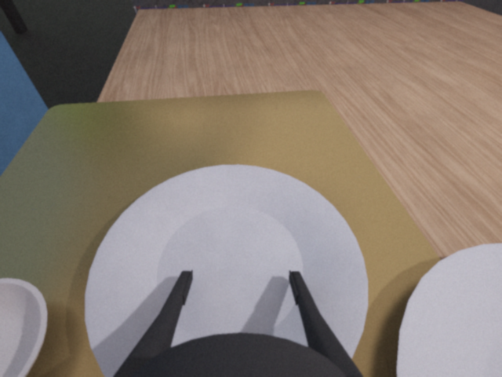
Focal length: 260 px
* **the plate at x=228, y=260 sideways correction:** left: 9 millimetres
* **lateral move to align with pixel x=473, y=131:** right: 285 millimetres
* **TCP vertical move in camera frame for pixel x=307, y=161:** up
* **pixel x=307, y=161 side relative to gripper (left/right):** right
* **wrist image vertical delta from the tool axis to pixel x=45, y=189:** up: 37 millimetres
* **end effector to the plate at x=228, y=260 axial:** 17 millimetres
* **pixel x=473, y=131 up/down from approach axis (gripper frame):** up: 83 millimetres
